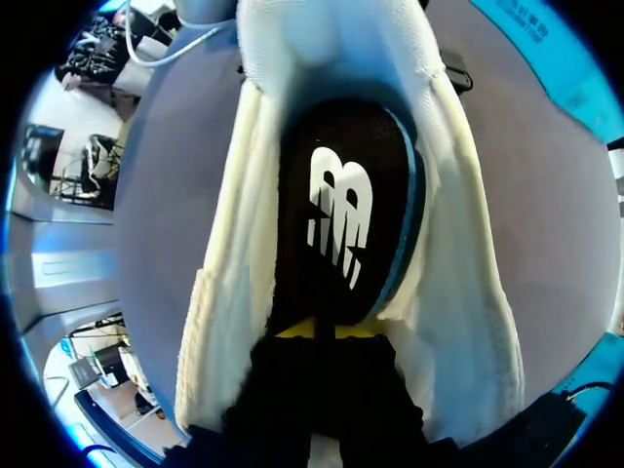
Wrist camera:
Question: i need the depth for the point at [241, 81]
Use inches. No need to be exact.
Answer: 6 inches

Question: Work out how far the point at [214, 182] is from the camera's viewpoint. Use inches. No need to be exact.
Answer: 6 inches

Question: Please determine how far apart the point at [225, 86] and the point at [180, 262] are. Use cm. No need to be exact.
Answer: 18 centimetres

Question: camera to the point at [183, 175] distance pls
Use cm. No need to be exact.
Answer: 15 centimetres

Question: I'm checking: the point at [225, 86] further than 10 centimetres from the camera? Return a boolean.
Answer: True

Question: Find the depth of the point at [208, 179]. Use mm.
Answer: 149 millimetres

